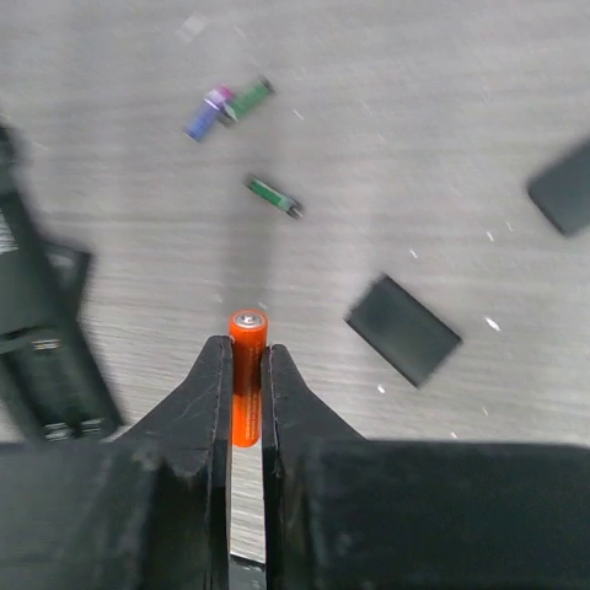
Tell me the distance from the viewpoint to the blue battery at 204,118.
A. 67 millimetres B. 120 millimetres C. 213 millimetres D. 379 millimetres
D
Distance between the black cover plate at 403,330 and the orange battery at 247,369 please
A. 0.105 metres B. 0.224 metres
B
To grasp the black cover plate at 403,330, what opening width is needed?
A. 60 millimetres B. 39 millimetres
B
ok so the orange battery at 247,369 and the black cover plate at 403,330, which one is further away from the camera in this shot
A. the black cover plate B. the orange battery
A
